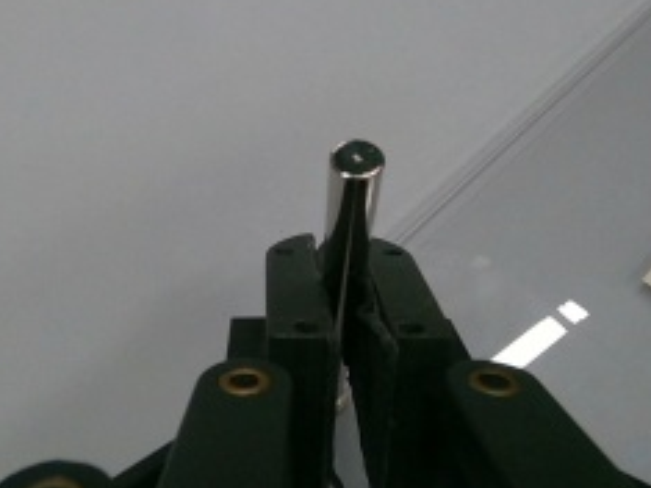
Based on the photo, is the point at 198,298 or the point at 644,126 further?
the point at 644,126

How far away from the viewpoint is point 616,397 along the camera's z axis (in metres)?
0.12

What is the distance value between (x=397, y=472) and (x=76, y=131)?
0.436ft

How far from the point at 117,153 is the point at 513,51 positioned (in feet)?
0.41

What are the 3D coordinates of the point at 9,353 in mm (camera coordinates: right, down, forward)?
(-69, 24, 125)

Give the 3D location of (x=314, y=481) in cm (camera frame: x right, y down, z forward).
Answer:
(-0.2, 3.2, 8.2)

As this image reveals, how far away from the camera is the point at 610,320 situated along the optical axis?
0.14 m

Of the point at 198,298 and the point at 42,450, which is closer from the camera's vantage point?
the point at 42,450

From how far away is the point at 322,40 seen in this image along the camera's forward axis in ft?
0.63

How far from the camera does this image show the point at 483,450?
6.3cm

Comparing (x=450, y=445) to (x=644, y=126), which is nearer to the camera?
(x=450, y=445)

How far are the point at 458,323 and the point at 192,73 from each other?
0.360 feet

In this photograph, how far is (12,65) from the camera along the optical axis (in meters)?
0.18

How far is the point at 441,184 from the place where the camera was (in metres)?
0.16

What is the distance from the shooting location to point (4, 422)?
4.57 inches

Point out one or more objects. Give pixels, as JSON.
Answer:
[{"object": "metal pin", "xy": [358, 192]}]

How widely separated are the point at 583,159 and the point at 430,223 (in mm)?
47

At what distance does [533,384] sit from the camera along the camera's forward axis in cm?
7.3
